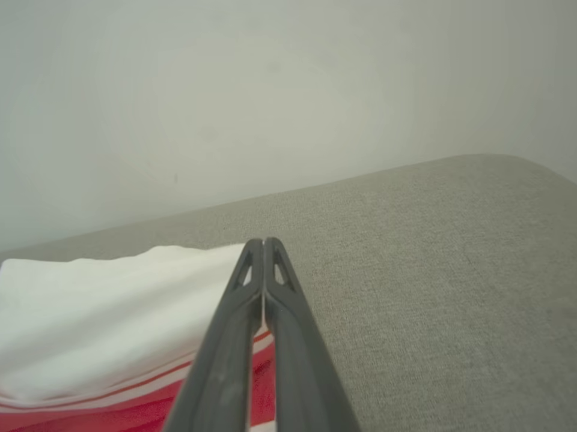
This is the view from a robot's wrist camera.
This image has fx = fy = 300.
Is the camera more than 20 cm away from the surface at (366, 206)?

Yes.

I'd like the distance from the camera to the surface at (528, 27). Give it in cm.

About 42.0 cm from the camera.

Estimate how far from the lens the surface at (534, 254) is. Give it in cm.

I'd estimate 24.2 cm.

